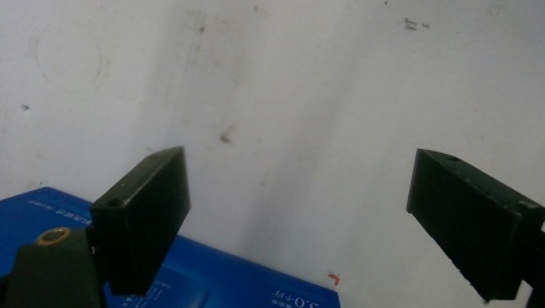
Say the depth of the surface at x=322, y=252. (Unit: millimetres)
Somewhere near 218 mm.
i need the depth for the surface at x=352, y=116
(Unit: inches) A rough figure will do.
About 8 in from the camera.
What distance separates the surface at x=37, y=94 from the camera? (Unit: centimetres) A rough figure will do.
Approximately 21 cm.
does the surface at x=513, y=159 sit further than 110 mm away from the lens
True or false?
True.
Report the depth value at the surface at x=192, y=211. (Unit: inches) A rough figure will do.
9 in from the camera.
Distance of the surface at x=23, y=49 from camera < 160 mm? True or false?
False.
